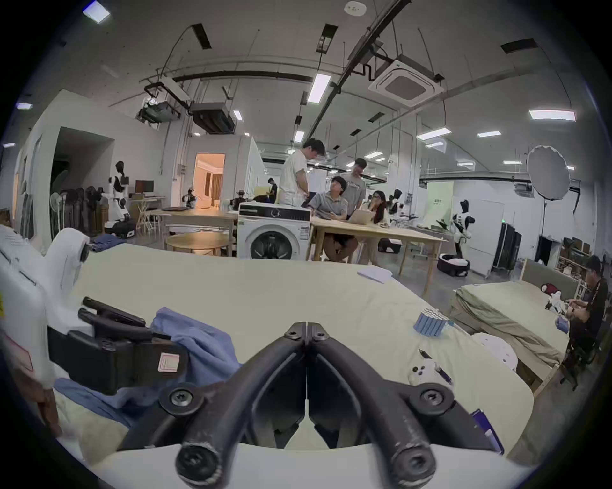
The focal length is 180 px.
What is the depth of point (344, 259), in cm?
237.2
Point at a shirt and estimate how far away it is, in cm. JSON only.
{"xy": [321, 202], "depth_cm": 230.0}
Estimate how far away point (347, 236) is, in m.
2.272
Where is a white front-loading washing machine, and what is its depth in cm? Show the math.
Location: (273, 231)
Edges: (237, 229), (309, 233)
Size in pixels = sqrt((309 - 237)^2 + (233 - 229)^2) = 72 px
Physical size ≈ 58.1 cm
Depth = focal length * physical size / size in pixels = 180 * 58.1 / 72 = 145.2 cm
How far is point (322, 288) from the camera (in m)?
0.717
